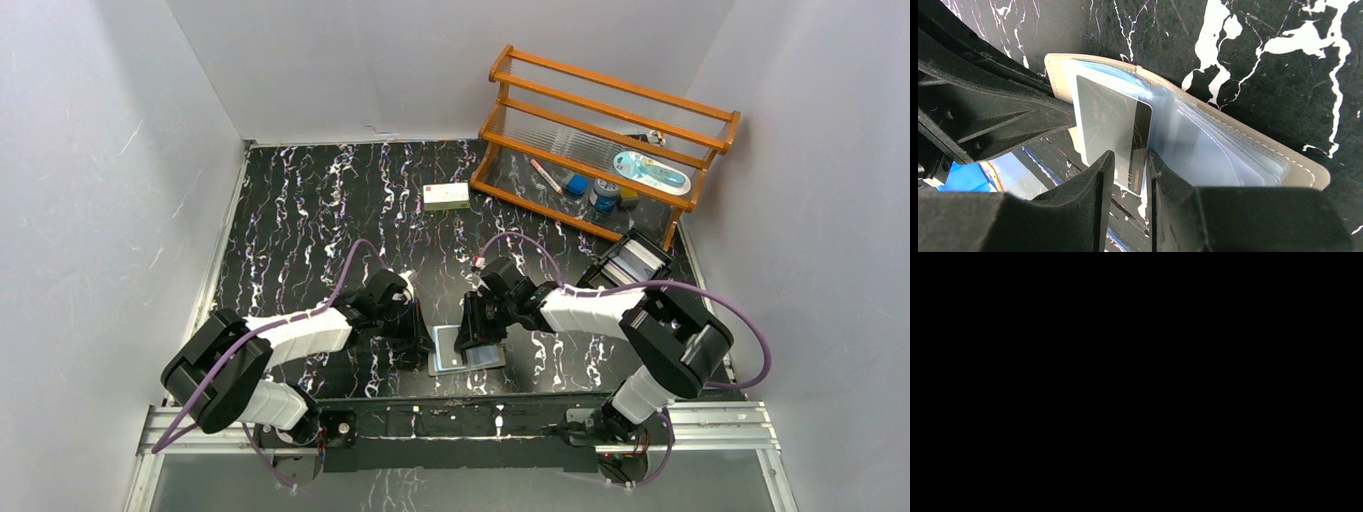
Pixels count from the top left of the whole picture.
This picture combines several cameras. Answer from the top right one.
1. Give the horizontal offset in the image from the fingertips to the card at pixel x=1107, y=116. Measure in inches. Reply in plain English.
Laterally, the card at pixel x=1107, y=116 lies away from the gripper tips by 0.5 in to the left.
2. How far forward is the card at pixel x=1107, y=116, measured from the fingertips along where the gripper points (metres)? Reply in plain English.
For the fingertips to be even with the card at pixel x=1107, y=116, the arm must advance 0.016 m.
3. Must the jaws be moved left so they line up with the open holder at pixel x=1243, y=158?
No
